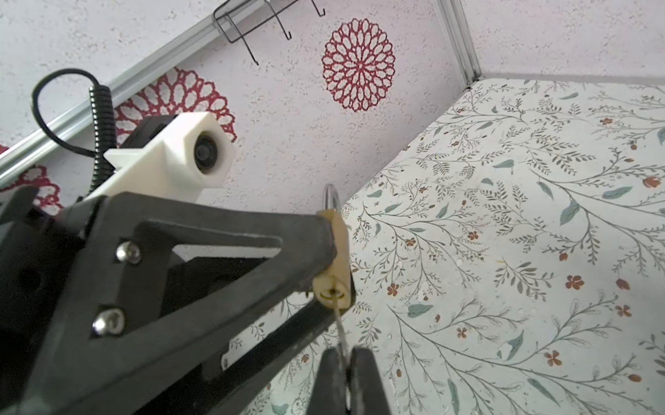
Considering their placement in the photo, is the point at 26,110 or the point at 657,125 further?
the point at 26,110

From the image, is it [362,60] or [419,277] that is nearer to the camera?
[419,277]

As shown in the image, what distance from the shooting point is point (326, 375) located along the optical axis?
84 mm

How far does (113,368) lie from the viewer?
9.5 cm

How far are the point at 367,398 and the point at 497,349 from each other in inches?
12.91

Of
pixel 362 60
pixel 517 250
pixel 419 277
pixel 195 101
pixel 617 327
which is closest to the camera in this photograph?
pixel 617 327

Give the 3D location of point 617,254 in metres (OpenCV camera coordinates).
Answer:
(0.292, 0.044, 0.343)

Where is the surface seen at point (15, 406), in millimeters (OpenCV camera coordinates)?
(-78, 46, 94)

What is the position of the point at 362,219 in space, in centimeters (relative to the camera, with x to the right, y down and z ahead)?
(5.4, 1.7, 60.6)

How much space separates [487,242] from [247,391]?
38.9 cm

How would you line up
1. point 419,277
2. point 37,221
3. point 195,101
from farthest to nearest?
point 195,101
point 419,277
point 37,221

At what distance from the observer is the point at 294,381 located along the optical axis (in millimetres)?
457

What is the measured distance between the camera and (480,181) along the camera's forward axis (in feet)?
1.692

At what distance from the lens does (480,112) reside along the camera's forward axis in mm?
636

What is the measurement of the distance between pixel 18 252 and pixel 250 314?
0.069 metres

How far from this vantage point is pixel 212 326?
0.339ft

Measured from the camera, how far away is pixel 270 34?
1.935 feet

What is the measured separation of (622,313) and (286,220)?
13.67 inches

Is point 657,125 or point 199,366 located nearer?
point 199,366

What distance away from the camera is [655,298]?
0.994 ft

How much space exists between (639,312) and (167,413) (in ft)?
1.235

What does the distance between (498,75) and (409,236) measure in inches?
18.36

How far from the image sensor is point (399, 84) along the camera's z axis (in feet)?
2.404
